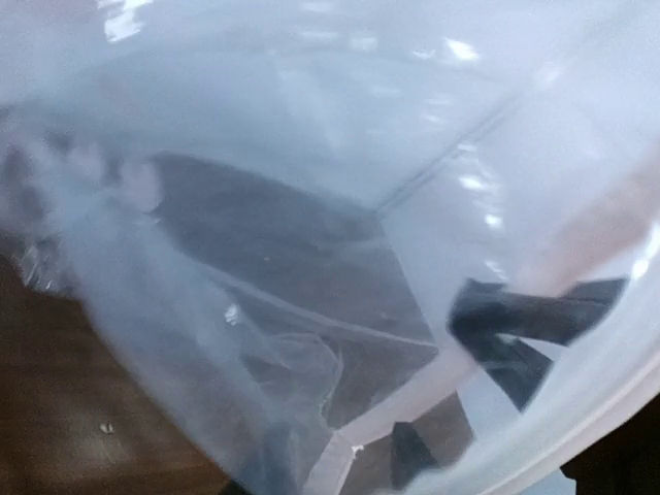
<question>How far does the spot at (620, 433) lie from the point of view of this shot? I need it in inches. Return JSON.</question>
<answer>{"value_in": 2.9}</answer>
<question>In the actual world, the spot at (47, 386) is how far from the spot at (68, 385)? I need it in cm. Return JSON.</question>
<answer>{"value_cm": 1.7}</answer>
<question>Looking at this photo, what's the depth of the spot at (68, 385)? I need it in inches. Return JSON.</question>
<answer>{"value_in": 7.5}</answer>
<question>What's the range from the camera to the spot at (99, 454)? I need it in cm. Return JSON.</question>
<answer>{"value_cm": 17.8}</answer>
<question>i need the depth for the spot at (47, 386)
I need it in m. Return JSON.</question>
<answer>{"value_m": 0.177}</answer>
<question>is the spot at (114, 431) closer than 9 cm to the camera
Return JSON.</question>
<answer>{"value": false}</answer>
